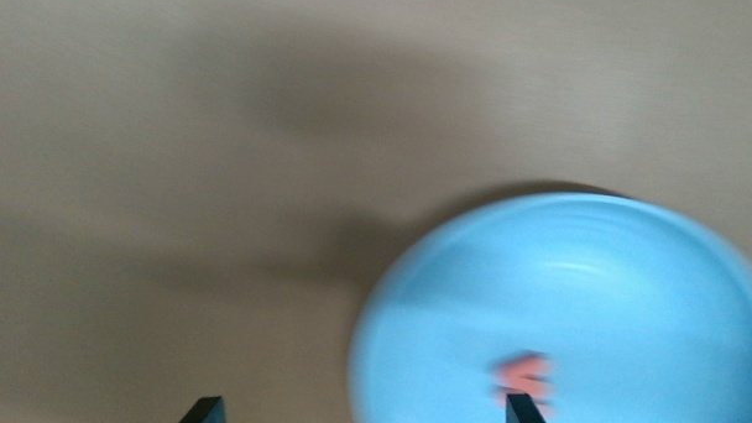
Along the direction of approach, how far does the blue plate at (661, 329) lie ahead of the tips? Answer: 0.070 m
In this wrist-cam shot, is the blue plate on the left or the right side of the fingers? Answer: right
